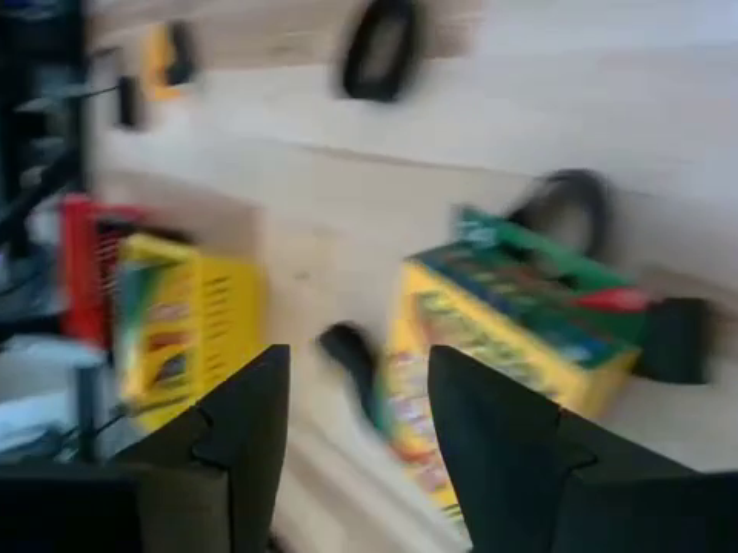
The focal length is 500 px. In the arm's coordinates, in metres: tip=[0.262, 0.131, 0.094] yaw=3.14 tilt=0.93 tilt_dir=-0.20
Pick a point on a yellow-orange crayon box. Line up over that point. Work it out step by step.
Yellow-orange crayon box: at (477, 306)
Going straight down, the gripper lands at: (537, 311)
Error right in the picture ≈ -0.017 m
Error up in the picture ≈ -0.001 m
Picture right, in the arm's axes = (cos(yaw), sin(yaw)) = (cos(3.14), sin(3.14)) = (-1.000, 0.002)
Picture up, in the arm's axes = (-sin(yaw), cos(yaw)) = (-0.002, -1.000)
Move = error right * picture right + error up * picture up = -0.017 * (-1.000, 0.002) + (-0.001) * (-0.002, -1.000) = (0.017, 0.001) m
New position = tip + move = (0.262, 0.131) + (0.017, 0.001) = (0.279, 0.132) m
Length of the move = sqrt(0.017^2 + 0.001^2) = 0.017 m
Lined up before moving (within 0.02 m)? 0.017 < 0.02, so yes
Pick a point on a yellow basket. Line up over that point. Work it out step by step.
Yellow basket: at (194, 320)
Going straight down, the gripper lands at: (537, 311)
Error right in the picture ≈ -0.201 m
Error up in the picture ≈ -0.045 m
Picture right, in the arm's axes = (cos(yaw), sin(yaw)) = (cos(3.14), sin(3.14)) = (-1.000, 0.002)
Picture up, in the arm's axes = (-sin(yaw), cos(yaw)) = (-0.002, -1.000)
Move = error right * picture right + error up * picture up = -0.201 * (-1.000, 0.002) + (-0.045) * (-0.002, -1.000) = (0.201, 0.045) m
New position = tip + move = (0.262, 0.131) + (0.201, 0.045) = (0.463, 0.176) m
Length of the move = sqrt(0.201^2 + 0.045^2) = 0.206 m
Lined up before moving (within 0.02 m)? 0.206 >= 0.02, so no
